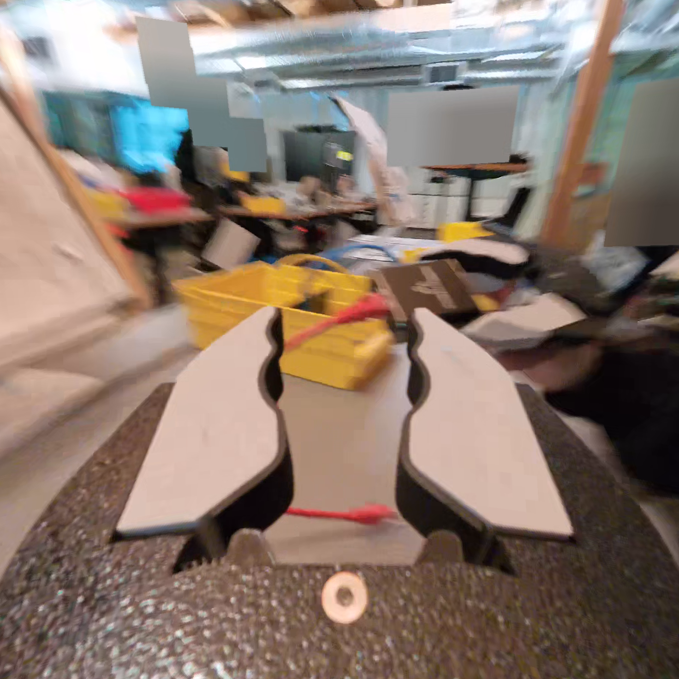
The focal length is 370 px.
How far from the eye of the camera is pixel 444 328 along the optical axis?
0.364 ft

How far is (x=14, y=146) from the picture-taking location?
1.302 feet

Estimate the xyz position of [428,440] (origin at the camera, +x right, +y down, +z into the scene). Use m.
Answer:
(0.019, 0.021, 0.076)

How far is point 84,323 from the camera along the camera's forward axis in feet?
1.264

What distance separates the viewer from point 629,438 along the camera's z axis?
0.998ft

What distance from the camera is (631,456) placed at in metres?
0.308

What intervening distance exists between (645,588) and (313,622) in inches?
1.87

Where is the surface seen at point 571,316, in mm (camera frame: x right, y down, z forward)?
(155, -16, 242)

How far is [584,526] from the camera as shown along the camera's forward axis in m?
0.060

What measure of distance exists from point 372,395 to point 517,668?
0.431 m

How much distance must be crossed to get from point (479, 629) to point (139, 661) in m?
0.041

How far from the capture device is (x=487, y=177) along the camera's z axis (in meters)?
2.813

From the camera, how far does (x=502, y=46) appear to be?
493.7cm

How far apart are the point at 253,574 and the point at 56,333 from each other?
0.399 metres

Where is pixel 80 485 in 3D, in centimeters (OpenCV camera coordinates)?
(-4.6, 2.6, 6.8)

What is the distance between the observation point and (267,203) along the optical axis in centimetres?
339.4
